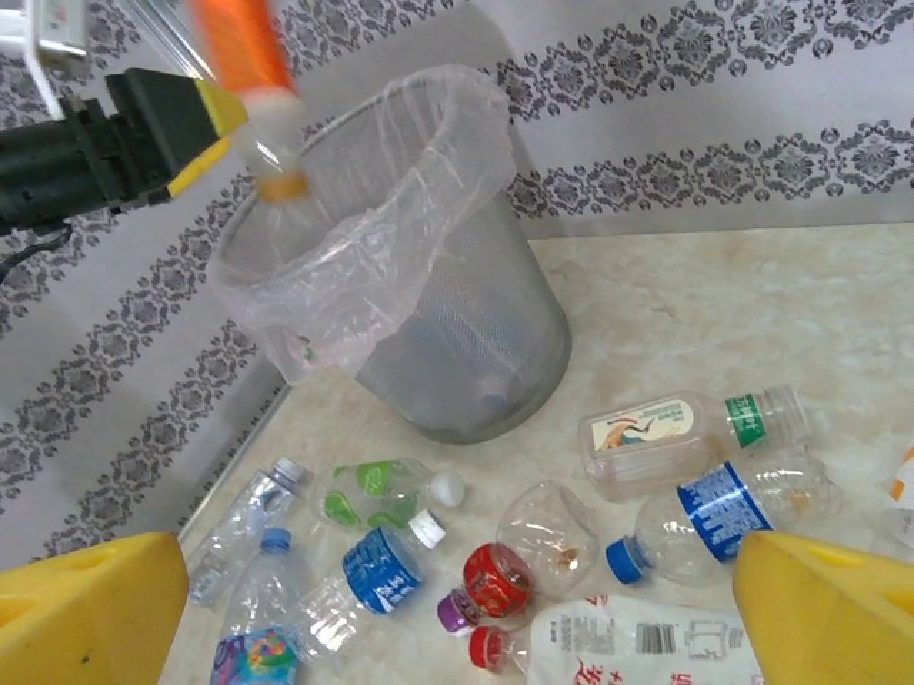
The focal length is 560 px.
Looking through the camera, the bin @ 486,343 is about 49.9 centimeters away.
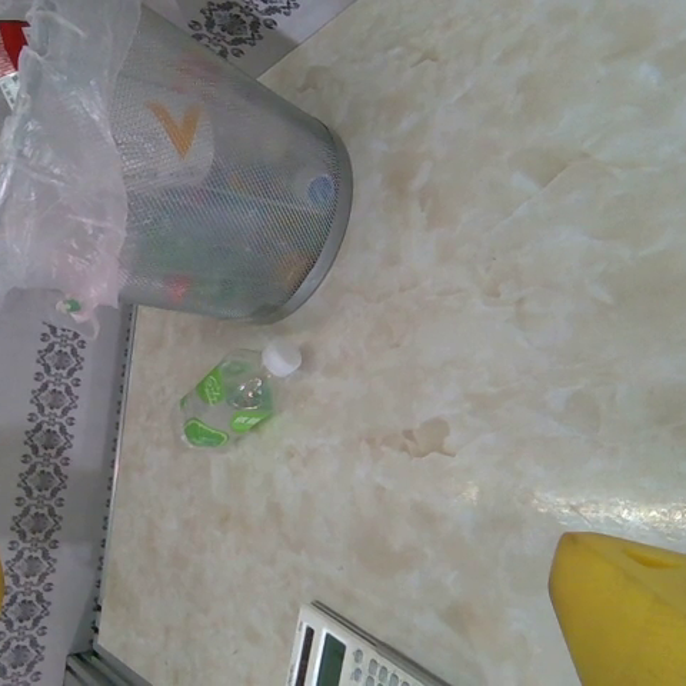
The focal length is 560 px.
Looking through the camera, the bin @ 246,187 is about 43.4 centimeters away.
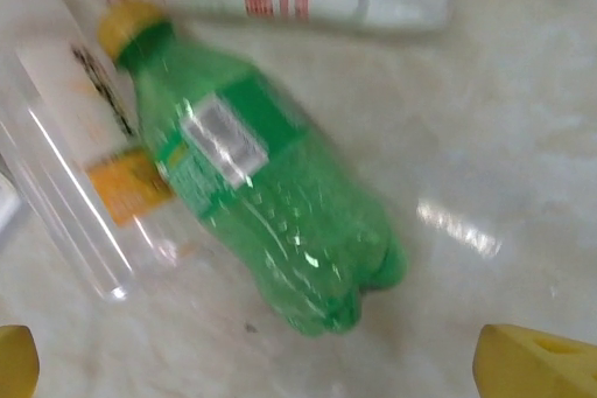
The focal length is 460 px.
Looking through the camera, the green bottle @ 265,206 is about 17.2 centimeters away.
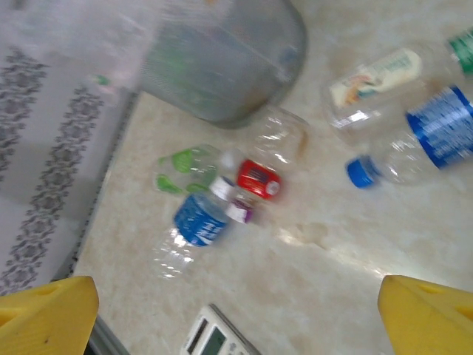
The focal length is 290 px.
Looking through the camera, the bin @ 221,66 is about 32.9 centimeters away.
